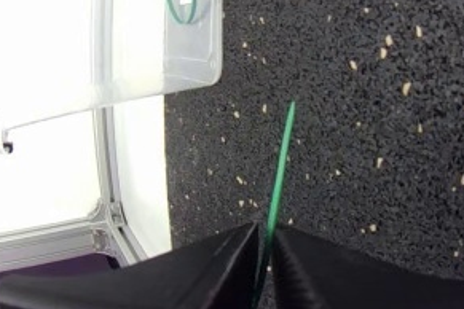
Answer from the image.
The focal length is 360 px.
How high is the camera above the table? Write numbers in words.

One hundred thirty-six millimetres.

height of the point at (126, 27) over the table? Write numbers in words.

Seventy-six millimetres.

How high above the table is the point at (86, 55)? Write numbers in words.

One hundred five millimetres.

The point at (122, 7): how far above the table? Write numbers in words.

Eighty millimetres.

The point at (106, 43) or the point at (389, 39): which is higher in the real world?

The point at (106, 43).

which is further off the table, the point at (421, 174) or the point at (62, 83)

The point at (62, 83).

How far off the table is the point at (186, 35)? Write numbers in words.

Thirty-one millimetres.

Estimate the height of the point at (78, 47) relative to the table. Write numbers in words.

One hundred eleven millimetres.

